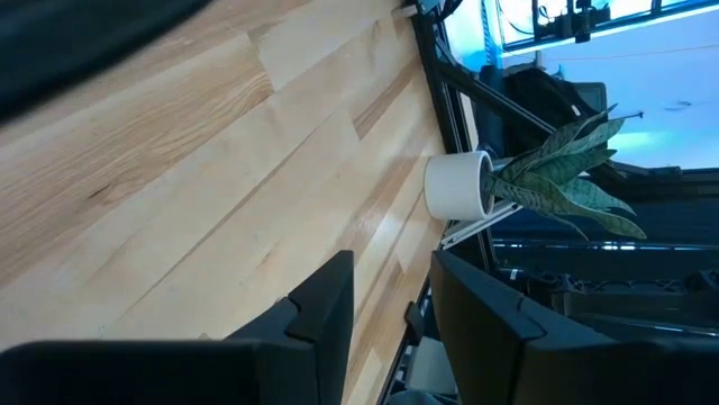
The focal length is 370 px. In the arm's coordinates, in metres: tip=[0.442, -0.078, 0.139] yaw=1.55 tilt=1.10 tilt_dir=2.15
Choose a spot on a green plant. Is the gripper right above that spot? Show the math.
Green plant: at (460, 186)
Spot straight below the gripper: (141, 270)
Error right in the picture ~ 0.367 m
Error up in the picture ~ 0.112 m
Picture right, in the arm's axes = (cos(yaw), sin(yaw)) = (cos(1.55), sin(1.55)) = (0.021, 1.000)
Picture up, in the arm's axes = (-sin(yaw), cos(yaw)) = (-1.000, 0.021)
Move = error right * picture right + error up * picture up = 0.367 * (0.021, 1.000) + 0.112 * (-1.000, 0.021) = (-0.104, 0.369) m
Target = tip + move = (0.442, -0.078) + (-0.104, 0.369) = (0.338, 0.291) m
Length of the move = sqrt((-0.104)**2 + 0.369**2) = 0.383 m
Lined up (within 0.02 m)? 0.383 >= 0.02, so no
